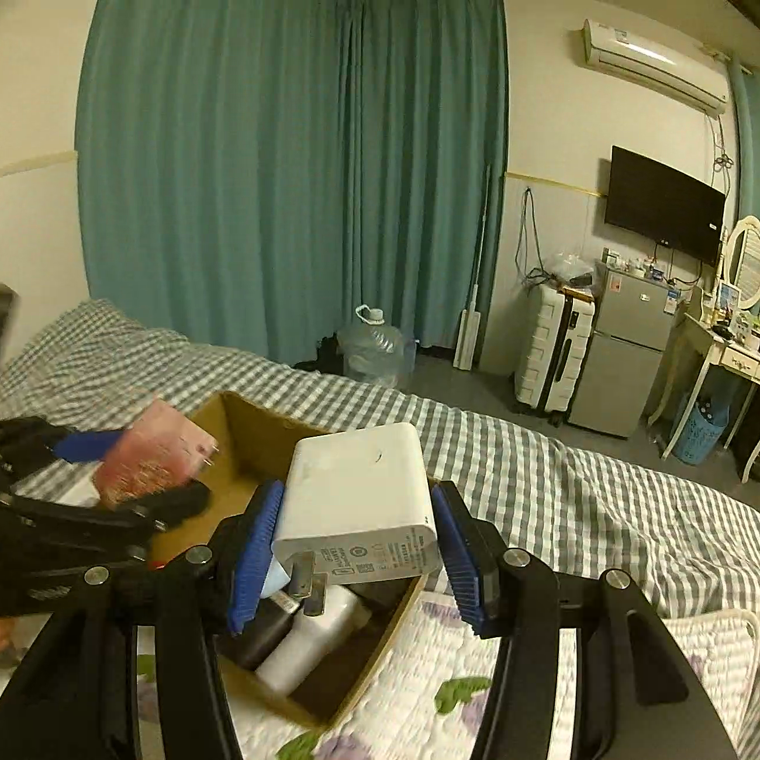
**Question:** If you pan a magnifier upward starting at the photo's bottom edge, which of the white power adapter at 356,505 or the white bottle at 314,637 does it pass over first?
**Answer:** the white bottle

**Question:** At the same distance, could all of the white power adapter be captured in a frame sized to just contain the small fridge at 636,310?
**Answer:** yes

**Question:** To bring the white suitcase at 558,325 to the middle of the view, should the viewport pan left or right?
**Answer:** right

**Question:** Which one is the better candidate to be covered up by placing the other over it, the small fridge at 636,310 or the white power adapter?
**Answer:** the white power adapter

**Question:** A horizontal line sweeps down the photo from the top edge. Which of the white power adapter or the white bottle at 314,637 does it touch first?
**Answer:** the white power adapter

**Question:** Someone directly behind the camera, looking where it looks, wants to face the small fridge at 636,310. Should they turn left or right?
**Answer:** right

